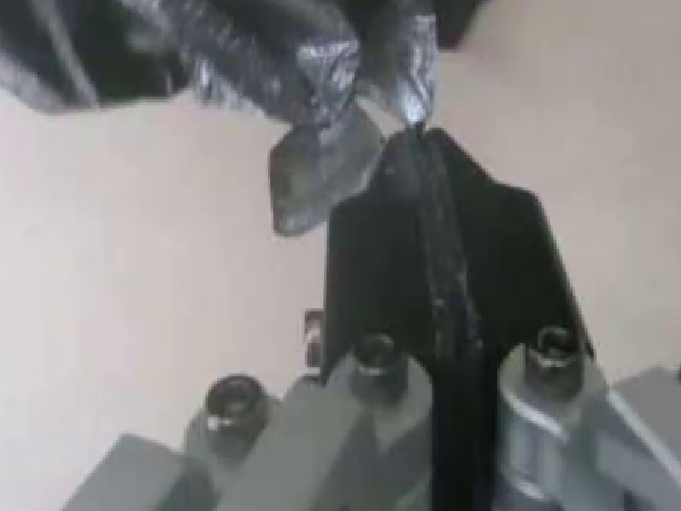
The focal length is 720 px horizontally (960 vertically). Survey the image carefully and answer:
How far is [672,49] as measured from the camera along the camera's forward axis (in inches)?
16.79

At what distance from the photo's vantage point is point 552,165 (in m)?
0.491

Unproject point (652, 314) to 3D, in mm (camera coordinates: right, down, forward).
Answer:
(263, 37, 602)

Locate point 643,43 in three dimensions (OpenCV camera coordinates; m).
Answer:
(0.185, -0.097, 0.424)

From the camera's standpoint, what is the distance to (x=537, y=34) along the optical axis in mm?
421

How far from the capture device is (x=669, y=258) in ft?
1.823

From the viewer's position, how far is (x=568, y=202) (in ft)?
1.690

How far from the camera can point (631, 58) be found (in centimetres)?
43.2

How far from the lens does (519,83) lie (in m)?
0.444

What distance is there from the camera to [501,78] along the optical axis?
0.443 metres

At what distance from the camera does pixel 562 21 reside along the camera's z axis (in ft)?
1.361
